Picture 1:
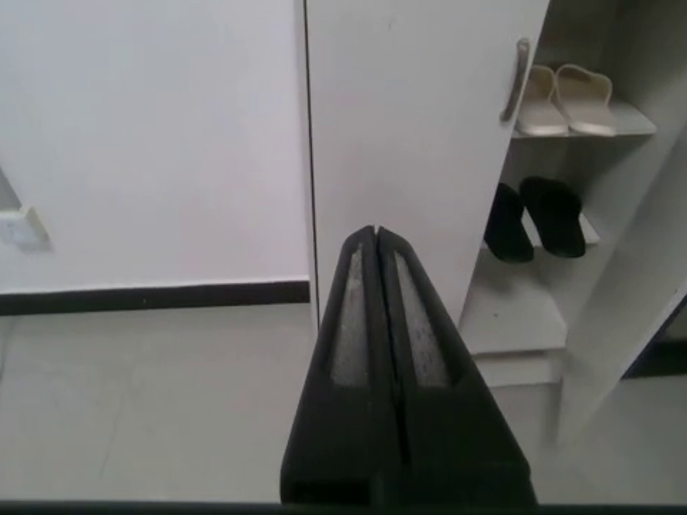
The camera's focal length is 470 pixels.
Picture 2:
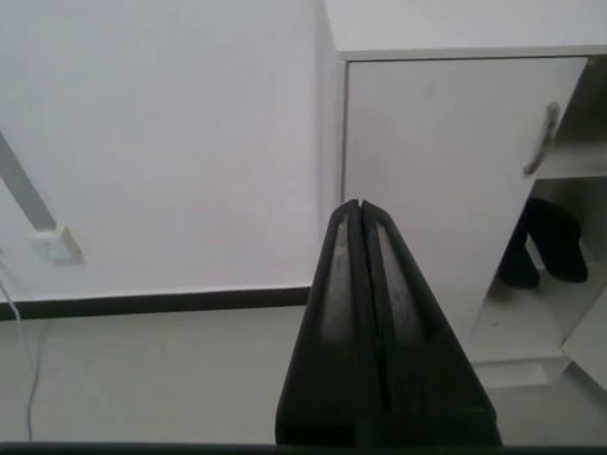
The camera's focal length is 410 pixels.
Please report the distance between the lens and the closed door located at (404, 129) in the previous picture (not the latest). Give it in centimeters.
47.4 cm
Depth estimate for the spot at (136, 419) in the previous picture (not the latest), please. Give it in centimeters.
81.6 cm
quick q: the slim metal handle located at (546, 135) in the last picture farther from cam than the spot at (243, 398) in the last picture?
no
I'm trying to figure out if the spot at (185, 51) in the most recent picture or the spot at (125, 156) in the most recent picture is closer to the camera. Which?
the spot at (185, 51) in the most recent picture
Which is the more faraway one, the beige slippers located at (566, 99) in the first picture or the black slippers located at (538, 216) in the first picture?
the black slippers
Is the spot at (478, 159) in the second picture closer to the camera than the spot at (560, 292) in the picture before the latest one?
yes
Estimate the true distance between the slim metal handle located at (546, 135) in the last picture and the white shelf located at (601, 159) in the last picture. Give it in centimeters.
20.1 cm
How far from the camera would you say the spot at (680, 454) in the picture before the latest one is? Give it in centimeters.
80.1 cm
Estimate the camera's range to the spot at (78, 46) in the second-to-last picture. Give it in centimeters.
62.9 cm
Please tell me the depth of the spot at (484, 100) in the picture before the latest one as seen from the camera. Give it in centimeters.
46.6 cm
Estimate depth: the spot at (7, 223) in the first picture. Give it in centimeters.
78.8 cm
